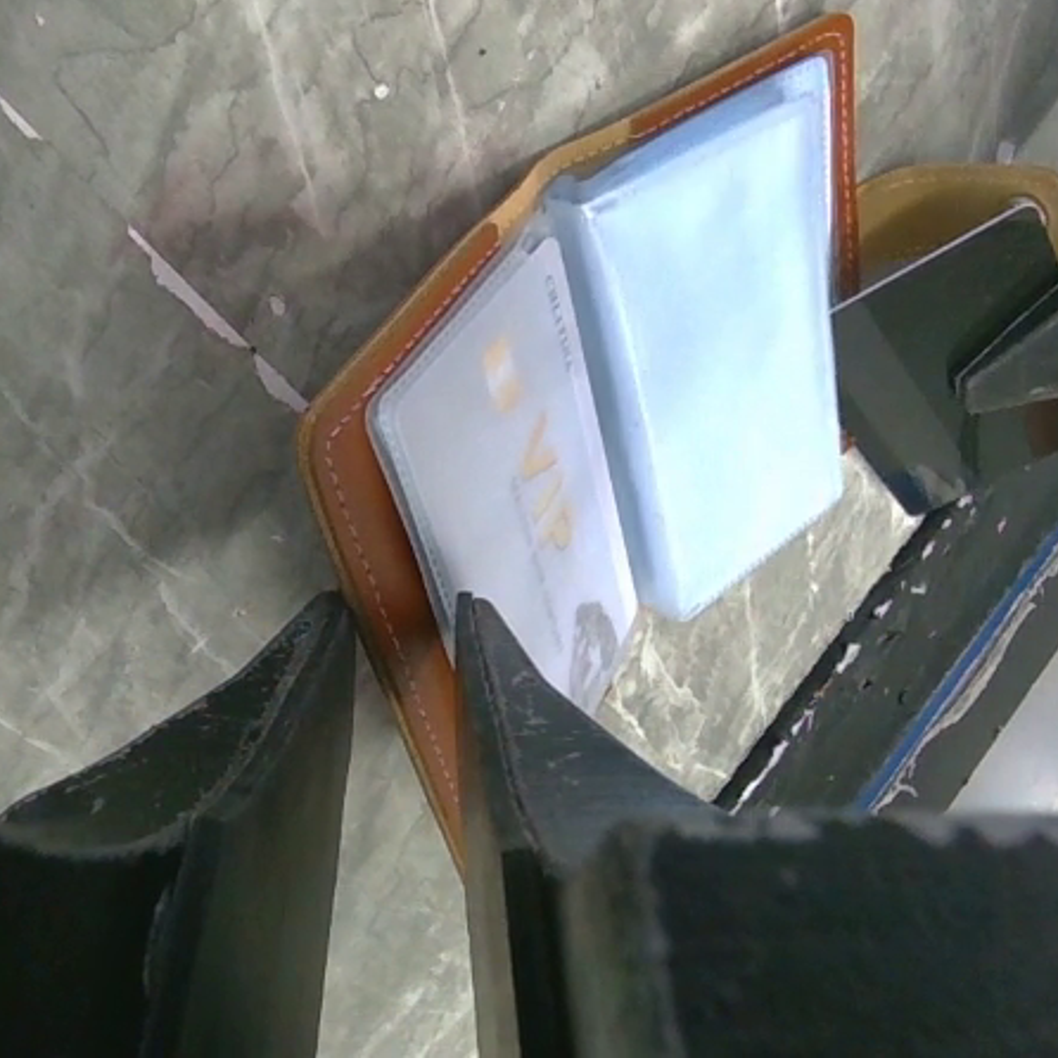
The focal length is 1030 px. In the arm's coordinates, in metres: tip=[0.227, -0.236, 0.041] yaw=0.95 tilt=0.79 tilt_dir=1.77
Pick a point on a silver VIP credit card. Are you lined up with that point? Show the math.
Silver VIP credit card: at (487, 435)
Spot straight below the gripper: (403, 615)
Gap right in the picture ≈ 0.018 m
Gap up in the picture ≈ 0.024 m
Picture right, in the arm's axes = (cos(yaw), sin(yaw)) = (cos(0.95), sin(0.95)) = (0.582, 0.813)
Picture up, in the arm's axes = (-sin(yaw), cos(yaw)) = (-0.813, 0.582)
Move = gap right * picture right + gap up * picture up = 0.018 * (0.582, 0.813) + 0.024 * (-0.813, 0.582) = (-0.009, 0.029) m
Target = tip + move = (0.227, -0.236) + (-0.009, 0.029) = (0.218, -0.207) m
Distance to move = sqrt((-0.009)^2 + 0.029^2) = 0.030 m
Lined up (within 0.02 m)? 0.030 >= 0.02, so no
